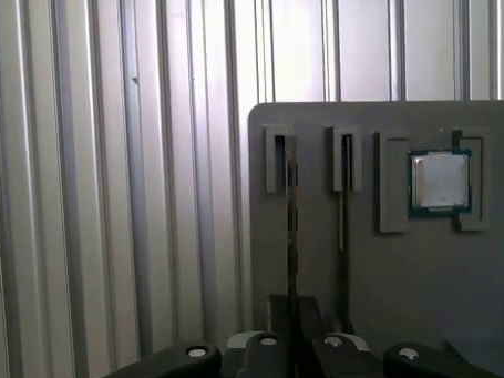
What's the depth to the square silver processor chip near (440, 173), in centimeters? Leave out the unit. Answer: 24.2
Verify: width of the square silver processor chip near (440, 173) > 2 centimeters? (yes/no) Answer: yes
